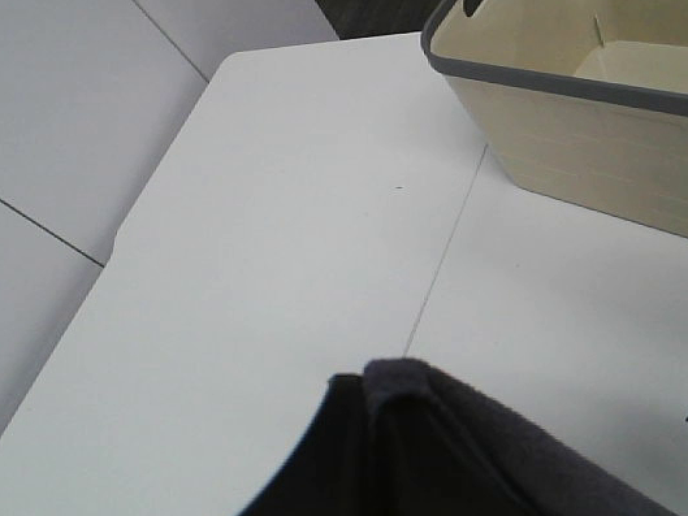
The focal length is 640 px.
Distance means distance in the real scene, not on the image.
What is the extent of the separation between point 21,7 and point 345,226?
55.5 cm

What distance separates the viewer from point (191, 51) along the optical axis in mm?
1162

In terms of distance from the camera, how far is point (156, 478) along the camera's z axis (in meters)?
0.739

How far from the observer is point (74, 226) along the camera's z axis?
100.6 cm

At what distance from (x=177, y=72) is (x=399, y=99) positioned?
1.548ft

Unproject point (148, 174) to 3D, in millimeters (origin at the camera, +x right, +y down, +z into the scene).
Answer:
(-330, -141, 1104)

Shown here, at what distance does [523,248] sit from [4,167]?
713 mm

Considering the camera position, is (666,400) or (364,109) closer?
(666,400)

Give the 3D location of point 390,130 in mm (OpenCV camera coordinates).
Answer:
(62, -168, 839)

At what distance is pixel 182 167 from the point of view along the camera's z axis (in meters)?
1.044

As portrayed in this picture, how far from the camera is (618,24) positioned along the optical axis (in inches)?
27.61

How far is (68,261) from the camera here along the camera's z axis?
100.5 cm

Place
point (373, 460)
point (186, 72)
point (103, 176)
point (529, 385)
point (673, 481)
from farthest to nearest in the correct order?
point (186, 72) > point (103, 176) > point (529, 385) > point (673, 481) > point (373, 460)

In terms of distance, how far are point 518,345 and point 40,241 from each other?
0.720 meters

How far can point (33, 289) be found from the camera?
0.965m

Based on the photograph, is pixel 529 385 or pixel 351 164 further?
pixel 351 164

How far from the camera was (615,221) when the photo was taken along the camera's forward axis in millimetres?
611

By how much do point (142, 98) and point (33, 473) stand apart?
59.4cm

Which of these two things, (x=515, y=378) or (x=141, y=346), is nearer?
(x=515, y=378)

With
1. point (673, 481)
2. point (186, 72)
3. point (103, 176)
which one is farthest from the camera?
point (186, 72)

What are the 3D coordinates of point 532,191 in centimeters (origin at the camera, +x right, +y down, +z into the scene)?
(20.1, -7.1, 67.7)

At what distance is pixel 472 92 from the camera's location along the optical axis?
0.549m

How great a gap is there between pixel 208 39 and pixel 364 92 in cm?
43.2
